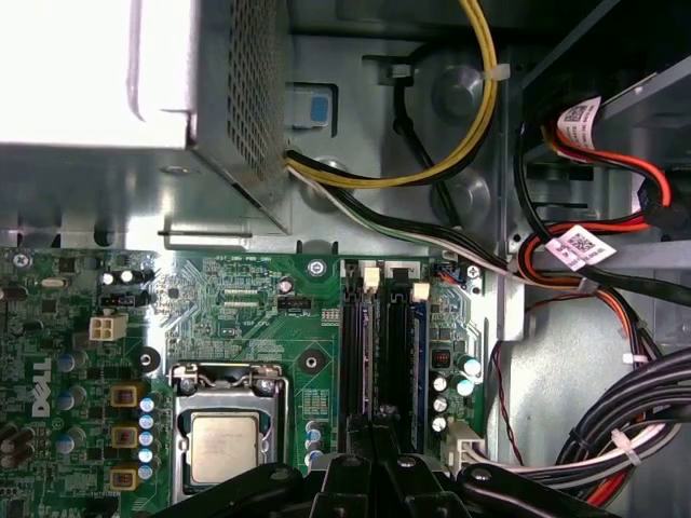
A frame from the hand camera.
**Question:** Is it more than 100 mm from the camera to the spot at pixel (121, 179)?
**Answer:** No

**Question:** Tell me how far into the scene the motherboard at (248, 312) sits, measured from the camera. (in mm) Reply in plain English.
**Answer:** The motherboard at (248, 312) lies at roughly 196 mm from the camera.

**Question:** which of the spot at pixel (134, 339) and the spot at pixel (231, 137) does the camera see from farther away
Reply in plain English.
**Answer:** Between the spot at pixel (134, 339) and the spot at pixel (231, 137), the more distant from the lens is the spot at pixel (134, 339).

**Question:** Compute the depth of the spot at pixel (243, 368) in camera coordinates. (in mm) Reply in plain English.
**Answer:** Measured from the camera, the spot at pixel (243, 368) is 194 mm away.

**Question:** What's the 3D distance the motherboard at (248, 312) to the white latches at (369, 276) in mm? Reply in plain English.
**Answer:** A string stretched from the motherboard at (248, 312) to the white latches at (369, 276) would measure 58 mm.

